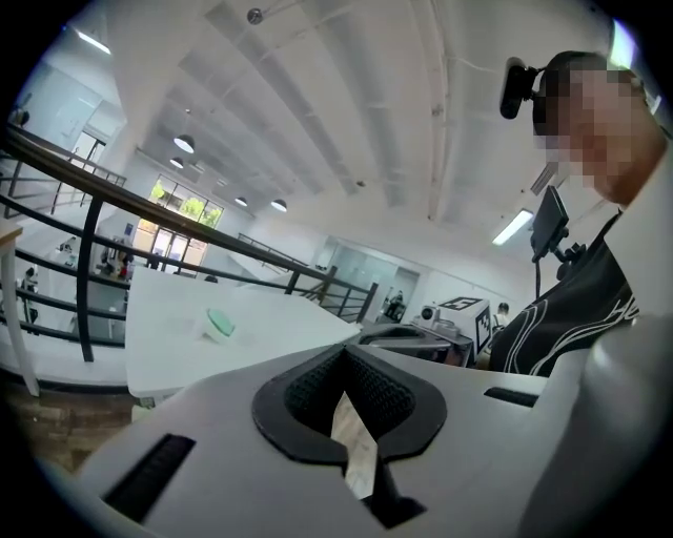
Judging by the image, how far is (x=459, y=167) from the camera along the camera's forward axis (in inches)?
86.28

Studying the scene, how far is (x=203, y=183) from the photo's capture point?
4.447 metres

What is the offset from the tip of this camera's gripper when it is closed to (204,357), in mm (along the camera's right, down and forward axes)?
(-332, 157, 169)

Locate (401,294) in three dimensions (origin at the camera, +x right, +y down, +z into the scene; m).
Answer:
(2.126, 0.913, 5.415)

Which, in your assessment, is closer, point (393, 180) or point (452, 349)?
point (452, 349)

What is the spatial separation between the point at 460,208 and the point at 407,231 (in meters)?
1.472

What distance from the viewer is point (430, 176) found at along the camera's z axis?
2.530 m

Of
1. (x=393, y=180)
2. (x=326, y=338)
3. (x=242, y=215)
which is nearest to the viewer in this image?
(x=326, y=338)

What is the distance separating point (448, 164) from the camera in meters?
2.029

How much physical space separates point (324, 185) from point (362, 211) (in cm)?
172.1

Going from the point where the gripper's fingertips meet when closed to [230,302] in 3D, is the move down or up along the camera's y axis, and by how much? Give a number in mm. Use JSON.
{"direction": "down", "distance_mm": 102}

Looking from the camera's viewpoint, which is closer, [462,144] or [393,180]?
[462,144]

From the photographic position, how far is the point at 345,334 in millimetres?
946

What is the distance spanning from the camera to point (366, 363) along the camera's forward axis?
8.1 centimetres

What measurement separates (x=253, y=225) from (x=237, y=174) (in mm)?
2309

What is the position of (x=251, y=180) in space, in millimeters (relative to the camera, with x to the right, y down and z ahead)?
(-3569, -3563, 5382)

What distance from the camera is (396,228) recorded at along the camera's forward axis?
168.16 inches

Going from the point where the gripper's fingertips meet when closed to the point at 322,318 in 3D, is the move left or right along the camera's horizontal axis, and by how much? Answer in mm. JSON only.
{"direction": "left", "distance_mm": 141}

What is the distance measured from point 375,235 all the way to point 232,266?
5.849m

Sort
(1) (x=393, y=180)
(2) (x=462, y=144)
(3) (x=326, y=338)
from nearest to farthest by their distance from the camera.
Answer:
(3) (x=326, y=338)
(2) (x=462, y=144)
(1) (x=393, y=180)

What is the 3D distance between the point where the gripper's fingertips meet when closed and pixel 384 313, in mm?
5767

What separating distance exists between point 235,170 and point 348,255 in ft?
18.747

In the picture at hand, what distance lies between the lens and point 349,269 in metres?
6.155

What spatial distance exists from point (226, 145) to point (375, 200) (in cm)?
511.7

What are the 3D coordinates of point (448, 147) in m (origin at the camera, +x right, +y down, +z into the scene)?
(1.583, -1.802, 1.742)

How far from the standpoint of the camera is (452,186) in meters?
2.688

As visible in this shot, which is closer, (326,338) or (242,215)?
(326,338)
